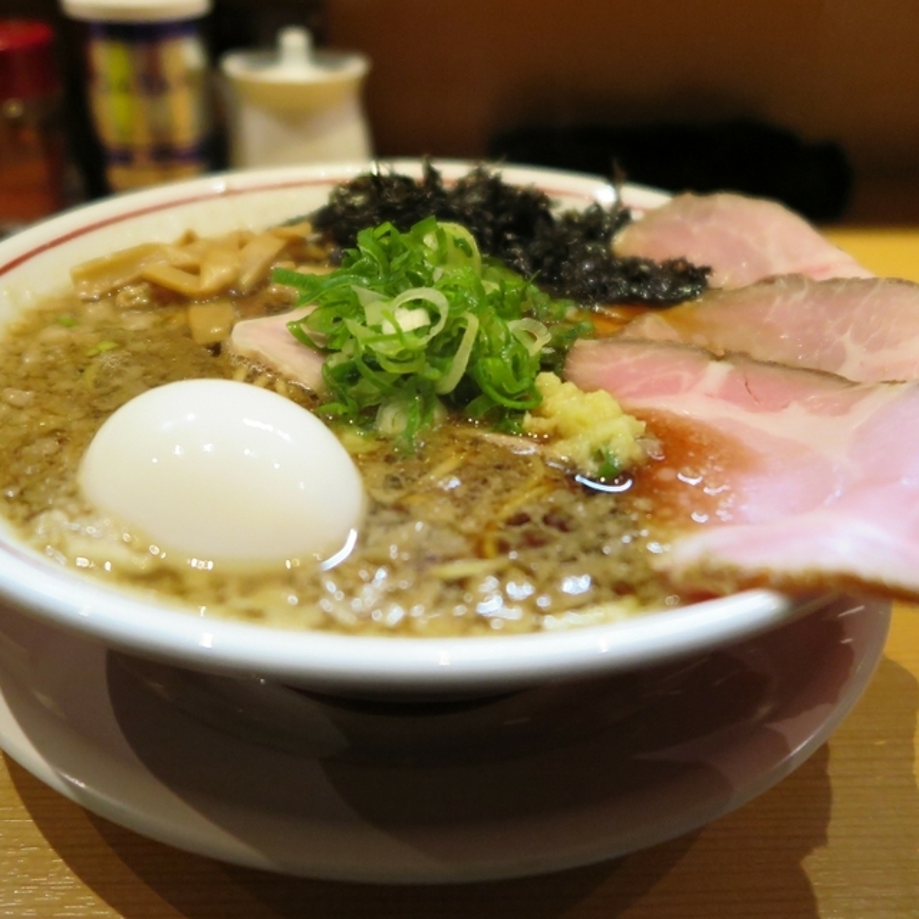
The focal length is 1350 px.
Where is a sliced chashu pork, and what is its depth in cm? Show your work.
Location: (737, 239)
Edge pixels: (622, 230), (869, 273)
Size in pixels = √((869 − 622)² + (273 − 230)²) = 251 px
True size ≈ 6.4 cm
Depth = focal length × true size ÷ size in pixels = 1350 × 6.4 ÷ 251 = 34.4 cm
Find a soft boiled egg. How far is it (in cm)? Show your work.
Location: (224, 477)
Edge pixels: (86, 451), (362, 506)
Size in pixels = √((362 − 86)² + (506 − 451)²) = 281 px
True size ≈ 5.2 cm
Depth = focal length × true size ÷ size in pixels = 1350 × 5.2 ÷ 281 = 25.0 cm
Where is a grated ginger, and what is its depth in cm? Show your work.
Location: (585, 428)
Edge pixels: (536, 384), (641, 461)
Size in pixels = √((641 − 536)² + (461 − 384)²) = 130 px
True size ≈ 2.6 cm
Depth = focal length × true size ÷ size in pixels = 1350 × 2.6 ÷ 130 = 27.0 cm
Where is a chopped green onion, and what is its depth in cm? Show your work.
Location: (428, 332)
Edge pixels: (290, 323), (569, 346)
Size in pixels = √((569 − 290)² + (346 − 323)²) = 280 px
True size ≈ 5.8 cm
Depth = focal length × true size ÷ size in pixels = 1350 × 5.8 ÷ 280 = 28.0 cm
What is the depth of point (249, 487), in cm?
25.0
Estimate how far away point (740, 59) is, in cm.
50.7
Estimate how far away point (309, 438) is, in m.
0.257
